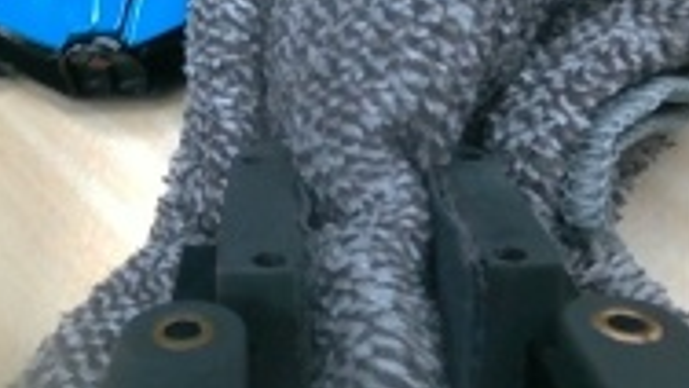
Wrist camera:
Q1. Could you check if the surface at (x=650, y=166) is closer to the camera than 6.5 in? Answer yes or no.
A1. yes

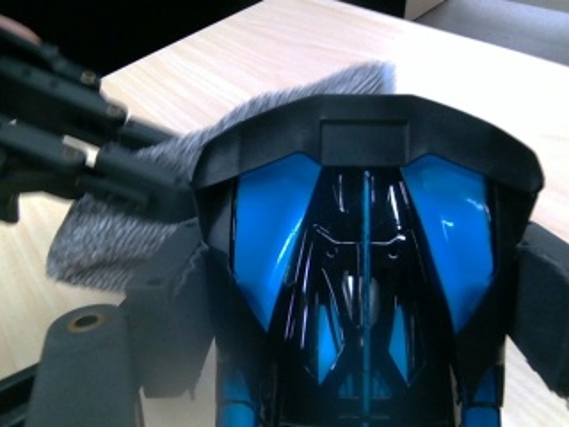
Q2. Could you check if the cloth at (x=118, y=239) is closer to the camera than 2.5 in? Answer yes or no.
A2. no

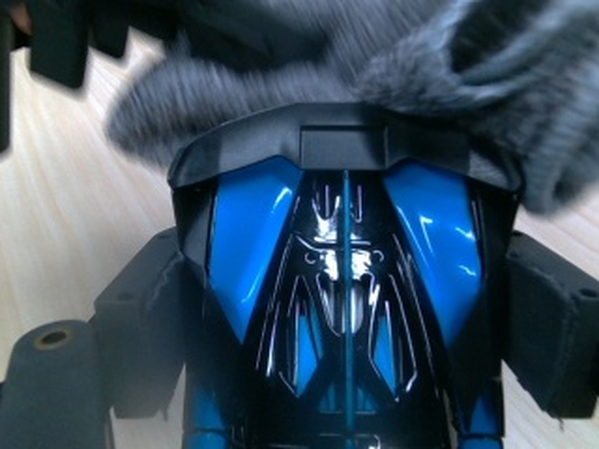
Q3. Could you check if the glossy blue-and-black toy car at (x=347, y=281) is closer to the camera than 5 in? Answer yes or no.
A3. yes

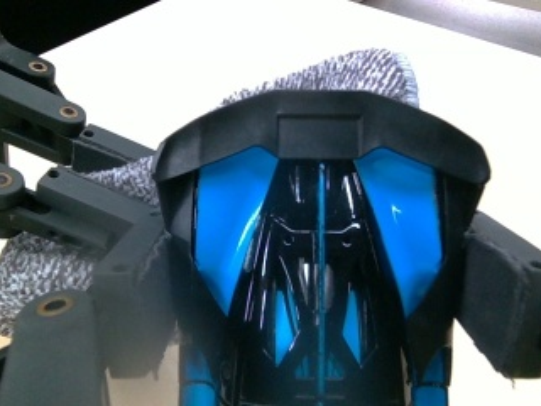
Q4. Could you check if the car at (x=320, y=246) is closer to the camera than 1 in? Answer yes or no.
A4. no

